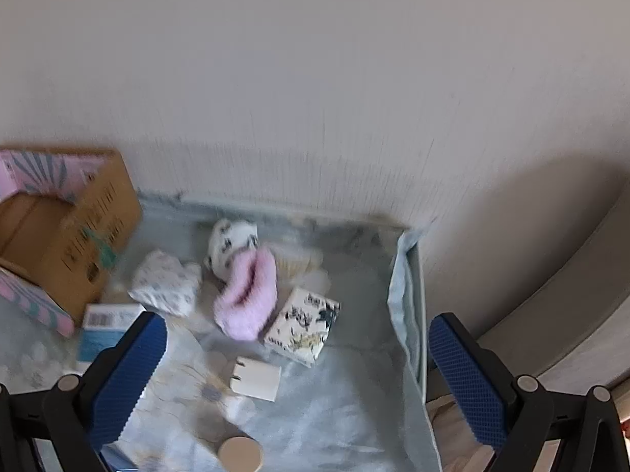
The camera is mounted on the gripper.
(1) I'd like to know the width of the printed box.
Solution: 0.048 metres
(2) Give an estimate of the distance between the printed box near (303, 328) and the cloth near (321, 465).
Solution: 0.123 metres
